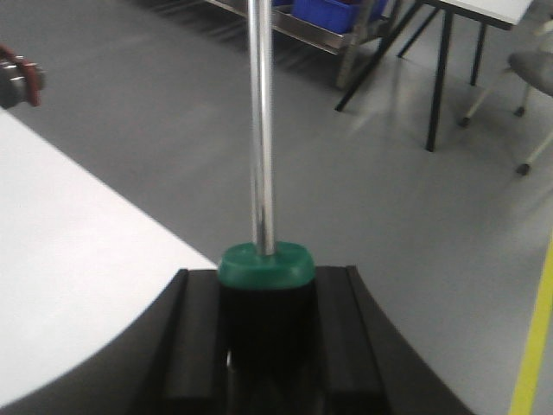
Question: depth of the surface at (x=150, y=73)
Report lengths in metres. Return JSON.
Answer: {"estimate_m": 2.432}

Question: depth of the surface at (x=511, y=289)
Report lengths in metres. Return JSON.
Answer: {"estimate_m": 1.653}

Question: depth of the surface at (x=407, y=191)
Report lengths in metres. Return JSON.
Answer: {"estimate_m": 1.997}

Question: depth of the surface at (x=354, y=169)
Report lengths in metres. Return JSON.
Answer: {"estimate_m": 2.068}

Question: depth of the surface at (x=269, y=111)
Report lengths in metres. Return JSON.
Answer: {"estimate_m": 0.108}

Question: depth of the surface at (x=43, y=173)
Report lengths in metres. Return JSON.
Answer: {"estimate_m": 0.699}

